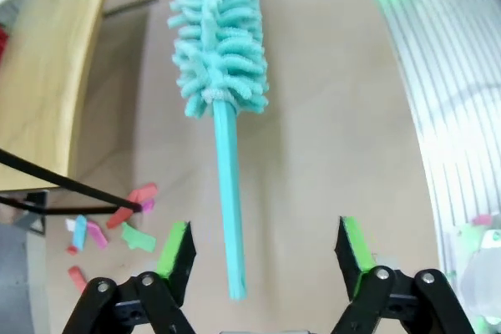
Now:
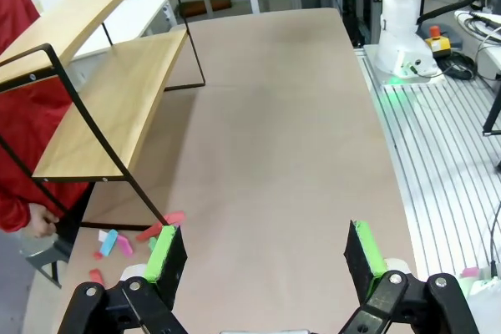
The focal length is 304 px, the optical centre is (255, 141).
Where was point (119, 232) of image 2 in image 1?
[88, 218]
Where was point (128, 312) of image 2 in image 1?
on the gripper
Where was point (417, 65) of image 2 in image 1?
out of view
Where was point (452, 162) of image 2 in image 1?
[464, 82]
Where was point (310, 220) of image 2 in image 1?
[312, 183]
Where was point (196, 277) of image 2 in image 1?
hidden
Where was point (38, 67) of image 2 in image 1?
out of view
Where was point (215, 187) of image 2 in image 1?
[187, 145]
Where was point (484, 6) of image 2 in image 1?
out of view
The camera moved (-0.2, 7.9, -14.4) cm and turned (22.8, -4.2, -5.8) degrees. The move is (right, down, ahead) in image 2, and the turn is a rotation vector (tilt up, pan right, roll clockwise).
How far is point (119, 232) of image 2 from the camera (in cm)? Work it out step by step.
Same point in image 1: (88, 218)
Lens distortion: too large to triangulate
Depth ≈ 49.8 cm
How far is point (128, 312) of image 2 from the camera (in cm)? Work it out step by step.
Same point in image 1: it moves with the camera, so can't triangulate
Depth ≈ 8.8 cm
